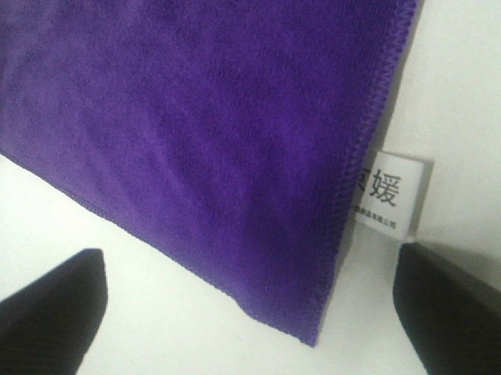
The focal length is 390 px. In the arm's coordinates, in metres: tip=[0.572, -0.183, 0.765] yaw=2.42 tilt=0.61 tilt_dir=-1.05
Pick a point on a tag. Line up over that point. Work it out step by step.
Tag: pixel (388, 187)
Going straight down, the gripper lands at: (278, 256)
Error right in the picture: about 0.035 m
Error up in the picture: about 0.030 m
Picture right, in the arm's axes = (cos(yaw), sin(yaw)) = (cos(2.42), sin(2.42)) = (-0.751, 0.661)
Picture up, in the arm's axes = (-sin(yaw), cos(yaw)) = (-0.661, -0.751)
Move = error right * picture right + error up * picture up = 0.035 * (-0.751, 0.661) + 0.030 * (-0.661, -0.751) = (-0.046, 0.001) m
New position = tip + move = (0.572, -0.183) + (-0.046, 0.001) = (0.526, -0.182) m
Length of the move = sqrt((-0.046)^2 + 0.001^2) = 0.046 m
Already lined up (within 0.02 m)? 0.046 >= 0.02, so no
